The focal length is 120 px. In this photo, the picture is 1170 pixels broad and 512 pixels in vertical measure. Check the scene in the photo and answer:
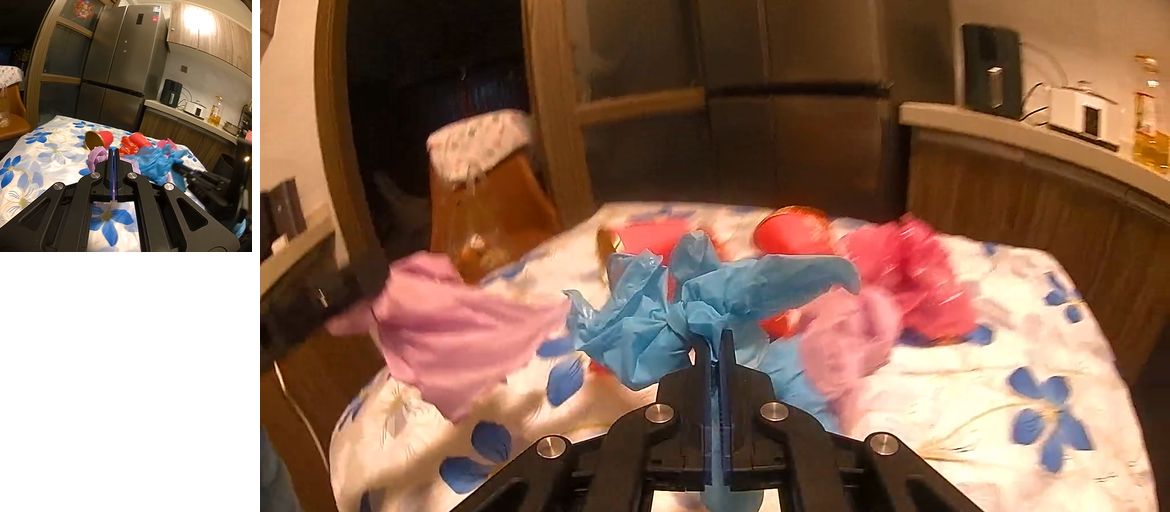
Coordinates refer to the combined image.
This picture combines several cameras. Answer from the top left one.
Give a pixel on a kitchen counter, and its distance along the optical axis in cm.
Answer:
(193, 120), 90.7 cm

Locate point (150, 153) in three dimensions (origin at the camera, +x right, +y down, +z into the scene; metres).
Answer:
(0.048, 0.054, 0.229)

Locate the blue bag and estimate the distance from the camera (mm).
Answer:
(156, 164), 210 mm

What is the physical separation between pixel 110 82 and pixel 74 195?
3.529 feet

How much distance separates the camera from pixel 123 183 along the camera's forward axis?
0.078m

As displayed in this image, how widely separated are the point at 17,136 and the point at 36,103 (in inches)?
15.94

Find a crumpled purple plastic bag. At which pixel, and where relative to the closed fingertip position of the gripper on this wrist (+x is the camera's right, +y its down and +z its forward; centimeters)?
(96, 157), offset (-2.1, 0.6, 0.3)

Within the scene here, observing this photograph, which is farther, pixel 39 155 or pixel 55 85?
pixel 55 85

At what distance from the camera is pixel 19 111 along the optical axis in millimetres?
706

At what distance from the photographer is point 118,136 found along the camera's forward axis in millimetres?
511

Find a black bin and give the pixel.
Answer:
(225, 161)

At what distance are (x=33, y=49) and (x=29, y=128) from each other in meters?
0.660

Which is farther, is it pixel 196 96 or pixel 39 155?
pixel 196 96

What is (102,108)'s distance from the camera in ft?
3.672

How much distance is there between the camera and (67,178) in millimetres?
213

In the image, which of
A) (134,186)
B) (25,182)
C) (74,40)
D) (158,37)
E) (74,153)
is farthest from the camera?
(74,40)

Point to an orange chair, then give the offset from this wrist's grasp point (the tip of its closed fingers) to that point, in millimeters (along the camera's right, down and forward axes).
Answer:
(16,127), offset (-768, -18, 440)

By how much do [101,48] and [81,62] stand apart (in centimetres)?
31.8

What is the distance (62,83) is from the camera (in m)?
1.031

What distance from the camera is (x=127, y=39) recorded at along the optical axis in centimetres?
86.7

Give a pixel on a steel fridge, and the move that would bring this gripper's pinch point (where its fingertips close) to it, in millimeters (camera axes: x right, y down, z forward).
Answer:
(121, 77), offset (-21, -453, 845)

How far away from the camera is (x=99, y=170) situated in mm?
88

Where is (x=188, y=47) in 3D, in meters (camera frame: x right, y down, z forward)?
(0.716, -0.841, 0.942)
